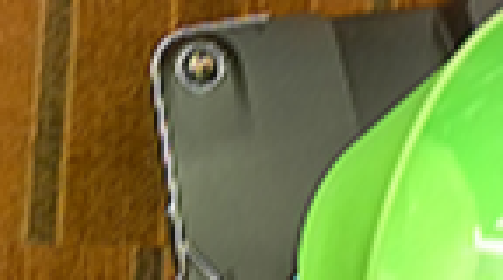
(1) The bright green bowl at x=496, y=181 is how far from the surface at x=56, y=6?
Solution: 76.4 cm
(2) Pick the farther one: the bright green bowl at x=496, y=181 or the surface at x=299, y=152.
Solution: the surface at x=299, y=152
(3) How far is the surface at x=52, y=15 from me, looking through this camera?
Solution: 70.9 cm
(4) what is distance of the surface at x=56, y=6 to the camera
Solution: 71.2 cm
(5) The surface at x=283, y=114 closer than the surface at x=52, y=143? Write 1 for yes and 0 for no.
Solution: 1
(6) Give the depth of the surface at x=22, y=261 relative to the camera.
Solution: 66.3 cm
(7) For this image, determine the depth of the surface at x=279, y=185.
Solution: 43.6 cm
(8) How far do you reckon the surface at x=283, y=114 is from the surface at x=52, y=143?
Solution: 46.1 cm
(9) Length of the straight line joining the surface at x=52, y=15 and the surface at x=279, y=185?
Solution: 55.9 cm
